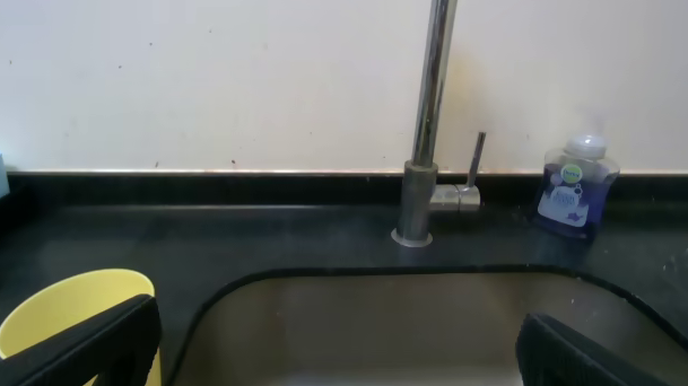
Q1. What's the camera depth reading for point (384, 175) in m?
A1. 0.429m

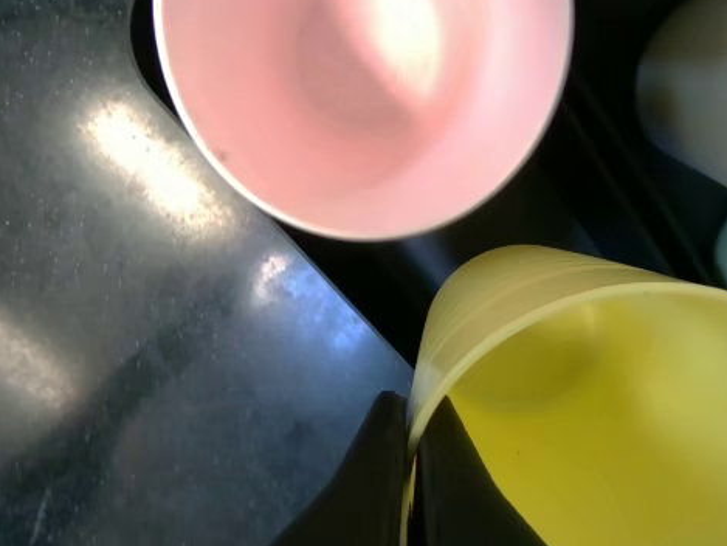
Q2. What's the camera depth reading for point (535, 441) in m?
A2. 0.158m

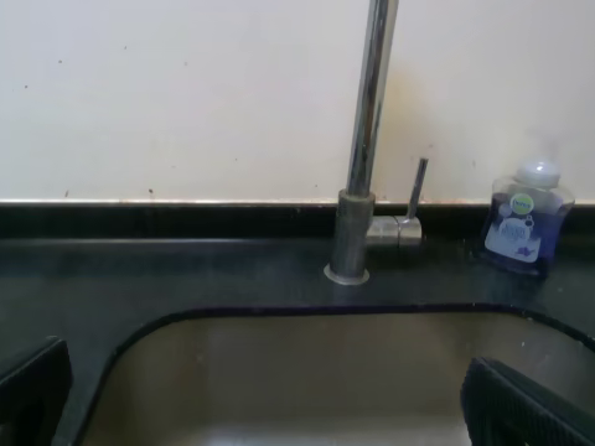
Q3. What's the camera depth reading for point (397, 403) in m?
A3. 0.321m

